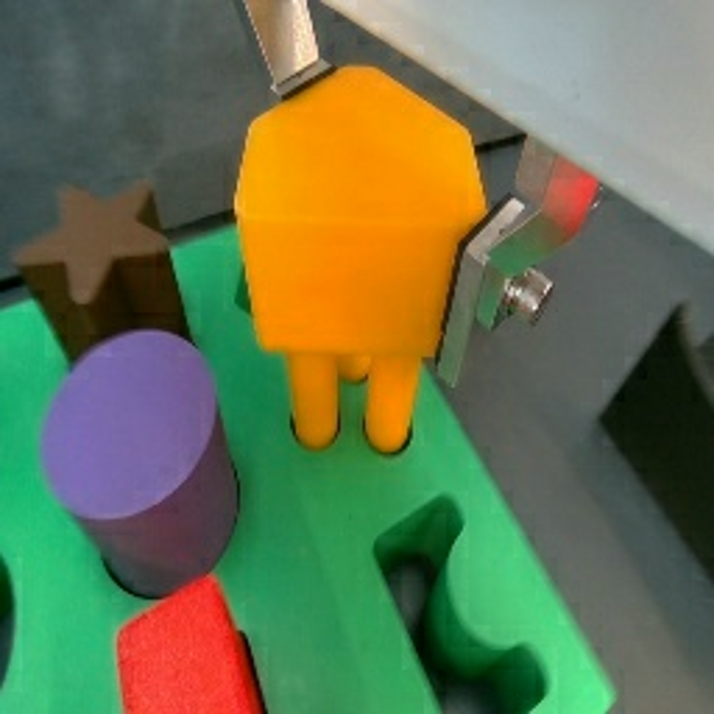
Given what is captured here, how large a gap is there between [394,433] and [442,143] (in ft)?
0.285

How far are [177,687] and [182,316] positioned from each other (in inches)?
4.60

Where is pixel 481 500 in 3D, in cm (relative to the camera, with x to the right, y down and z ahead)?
(5.4, 4.3, 17.7)

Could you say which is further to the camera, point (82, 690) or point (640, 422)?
point (640, 422)

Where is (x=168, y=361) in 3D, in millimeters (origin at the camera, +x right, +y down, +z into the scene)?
(-58, 0, 142)

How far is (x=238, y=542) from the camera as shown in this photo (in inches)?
6.46

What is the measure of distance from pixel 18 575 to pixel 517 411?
0.247 m

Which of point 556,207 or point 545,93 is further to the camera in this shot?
point 556,207

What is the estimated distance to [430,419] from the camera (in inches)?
7.68

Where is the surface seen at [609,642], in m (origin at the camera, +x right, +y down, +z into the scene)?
(0.122, 0.099, 0.202)

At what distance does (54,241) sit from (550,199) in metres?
0.170

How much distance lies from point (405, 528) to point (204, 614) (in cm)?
9.3

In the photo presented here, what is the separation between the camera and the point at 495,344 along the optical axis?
0.287 meters

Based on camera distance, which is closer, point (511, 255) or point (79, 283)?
point (511, 255)

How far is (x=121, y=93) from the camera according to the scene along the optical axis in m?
0.292

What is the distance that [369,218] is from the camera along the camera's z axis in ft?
0.348

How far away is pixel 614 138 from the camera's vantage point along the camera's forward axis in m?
0.061

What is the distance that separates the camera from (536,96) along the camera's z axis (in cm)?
6.6

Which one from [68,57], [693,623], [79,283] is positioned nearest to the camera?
[79,283]

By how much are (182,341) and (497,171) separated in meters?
0.326

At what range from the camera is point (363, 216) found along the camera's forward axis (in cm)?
10.6

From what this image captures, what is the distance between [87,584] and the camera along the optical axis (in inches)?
6.08

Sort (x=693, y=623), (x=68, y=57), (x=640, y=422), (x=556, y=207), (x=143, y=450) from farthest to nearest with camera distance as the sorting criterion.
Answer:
(x=68, y=57) → (x=640, y=422) → (x=693, y=623) → (x=143, y=450) → (x=556, y=207)
